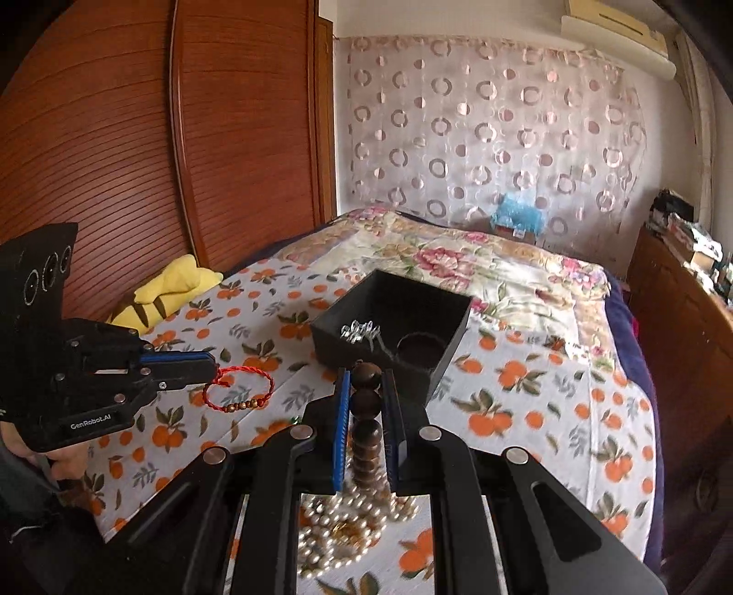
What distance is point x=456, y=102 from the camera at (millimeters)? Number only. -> 1501
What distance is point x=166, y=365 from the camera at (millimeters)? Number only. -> 138
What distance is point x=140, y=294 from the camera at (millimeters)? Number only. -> 532
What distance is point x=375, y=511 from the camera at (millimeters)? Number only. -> 171
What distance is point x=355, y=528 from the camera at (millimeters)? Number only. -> 158
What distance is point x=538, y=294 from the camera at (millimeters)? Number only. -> 909
